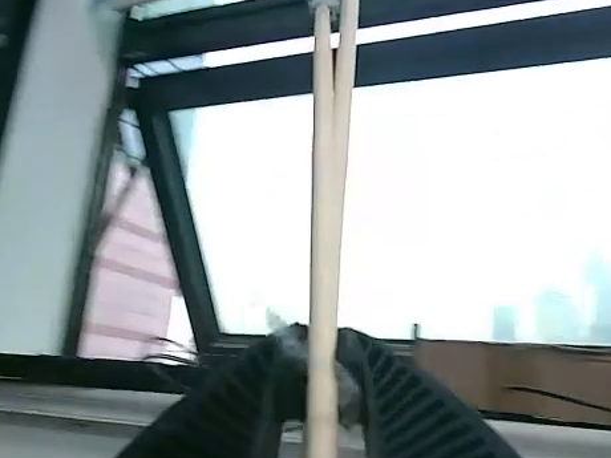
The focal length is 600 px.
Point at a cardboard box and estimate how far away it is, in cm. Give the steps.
Position in the image: (549, 381)
Edges: (546, 419), (550, 345)
Apparent span = √((550 − 546)² + (419 − 345)²) = 74 px
Physical span ≈ 5.4 cm
Distance = focal length × physical span / apparent span = 600 × 5.4 / 74 = 43.8 cm
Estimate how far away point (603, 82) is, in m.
0.730
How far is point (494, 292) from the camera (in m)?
0.748
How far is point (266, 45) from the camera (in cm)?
88.8
